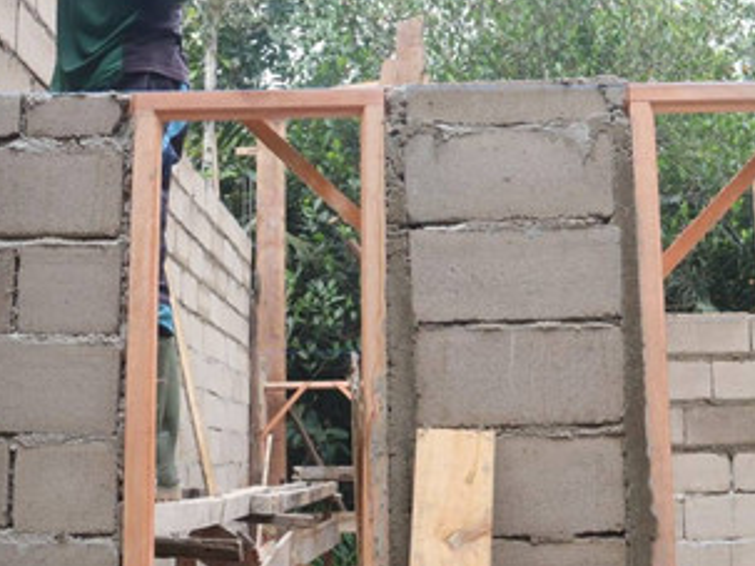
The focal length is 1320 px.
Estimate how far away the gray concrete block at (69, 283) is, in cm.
356.2
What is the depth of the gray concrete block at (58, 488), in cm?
345.9
